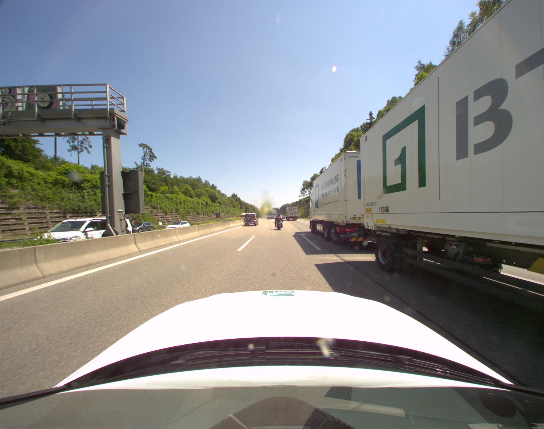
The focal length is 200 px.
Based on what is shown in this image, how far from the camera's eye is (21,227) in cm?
2306

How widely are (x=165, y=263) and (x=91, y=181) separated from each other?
3771 centimetres

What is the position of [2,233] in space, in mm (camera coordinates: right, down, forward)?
(-28750, 2098, 21440)

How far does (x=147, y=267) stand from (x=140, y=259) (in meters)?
1.64

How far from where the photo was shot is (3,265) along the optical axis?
4.54m

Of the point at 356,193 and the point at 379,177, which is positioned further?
the point at 356,193

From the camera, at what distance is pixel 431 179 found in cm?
361

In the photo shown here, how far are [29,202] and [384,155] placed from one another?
37.6m

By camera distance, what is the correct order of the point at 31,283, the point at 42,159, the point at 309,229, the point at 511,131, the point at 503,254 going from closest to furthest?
the point at 511,131 → the point at 503,254 → the point at 31,283 → the point at 309,229 → the point at 42,159

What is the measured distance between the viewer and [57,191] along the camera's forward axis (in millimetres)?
27739

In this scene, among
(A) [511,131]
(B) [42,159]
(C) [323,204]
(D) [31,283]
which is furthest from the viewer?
(B) [42,159]

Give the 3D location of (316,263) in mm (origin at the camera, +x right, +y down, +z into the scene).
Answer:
(1262, 1538, 6286)

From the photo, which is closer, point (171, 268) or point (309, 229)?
point (171, 268)

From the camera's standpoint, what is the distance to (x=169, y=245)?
34.8 feet

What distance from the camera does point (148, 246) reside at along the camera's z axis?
932 cm

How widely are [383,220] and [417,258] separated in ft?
4.24

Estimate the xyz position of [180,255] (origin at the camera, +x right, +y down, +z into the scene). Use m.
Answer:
(-3.75, 1.62, 7.97)

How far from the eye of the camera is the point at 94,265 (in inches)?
255

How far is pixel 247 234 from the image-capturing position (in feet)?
54.6

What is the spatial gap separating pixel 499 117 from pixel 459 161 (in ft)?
2.21

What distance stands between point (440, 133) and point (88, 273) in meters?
8.71

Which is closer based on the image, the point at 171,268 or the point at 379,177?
the point at 379,177

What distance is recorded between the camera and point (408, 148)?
4.24 m
